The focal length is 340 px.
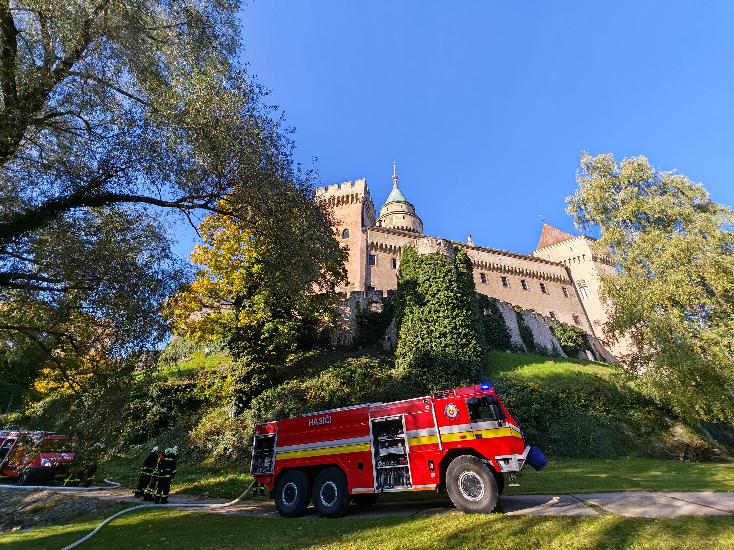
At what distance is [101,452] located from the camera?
10508 millimetres

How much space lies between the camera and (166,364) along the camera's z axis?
11641mm

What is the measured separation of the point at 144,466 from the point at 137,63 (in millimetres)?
10032

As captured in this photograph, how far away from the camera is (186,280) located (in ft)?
31.0

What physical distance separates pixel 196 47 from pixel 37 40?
2.73m

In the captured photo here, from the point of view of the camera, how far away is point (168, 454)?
944cm

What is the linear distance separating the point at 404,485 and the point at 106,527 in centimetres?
554

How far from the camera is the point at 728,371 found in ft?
43.3

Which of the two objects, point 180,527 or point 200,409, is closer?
point 180,527

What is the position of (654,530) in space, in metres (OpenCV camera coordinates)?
(3.72, 3.30, 4.41)

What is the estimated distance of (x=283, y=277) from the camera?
31.8 ft

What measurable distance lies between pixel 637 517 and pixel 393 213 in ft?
135

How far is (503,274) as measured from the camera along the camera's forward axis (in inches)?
1586

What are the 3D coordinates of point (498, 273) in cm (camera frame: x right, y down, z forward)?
(1542, -18, 4006)

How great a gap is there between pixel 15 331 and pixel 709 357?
76.8ft

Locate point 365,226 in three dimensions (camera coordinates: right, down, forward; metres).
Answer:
(-0.16, -5.15, 36.41)

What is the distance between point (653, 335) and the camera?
14.8 m

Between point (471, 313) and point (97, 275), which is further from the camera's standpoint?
point (471, 313)

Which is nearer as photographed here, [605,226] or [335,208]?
[605,226]

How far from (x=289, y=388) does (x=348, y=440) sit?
329 inches

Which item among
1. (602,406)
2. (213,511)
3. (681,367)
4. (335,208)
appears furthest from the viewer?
(335,208)

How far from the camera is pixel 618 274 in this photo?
18.6 metres

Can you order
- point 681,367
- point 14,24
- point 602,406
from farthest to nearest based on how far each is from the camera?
point 602,406 → point 681,367 → point 14,24
